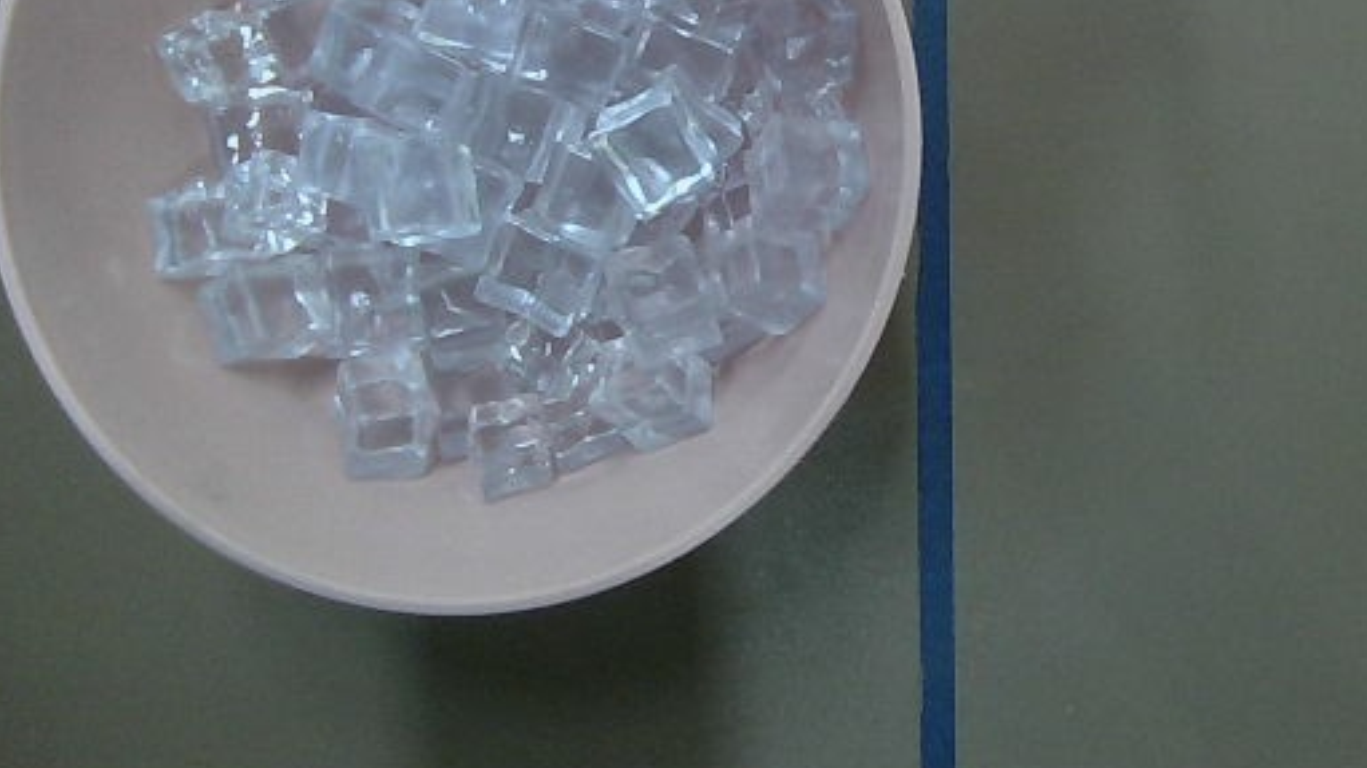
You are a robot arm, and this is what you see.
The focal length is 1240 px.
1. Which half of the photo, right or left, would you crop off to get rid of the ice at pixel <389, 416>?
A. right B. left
B
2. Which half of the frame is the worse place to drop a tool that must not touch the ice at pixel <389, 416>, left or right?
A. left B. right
A
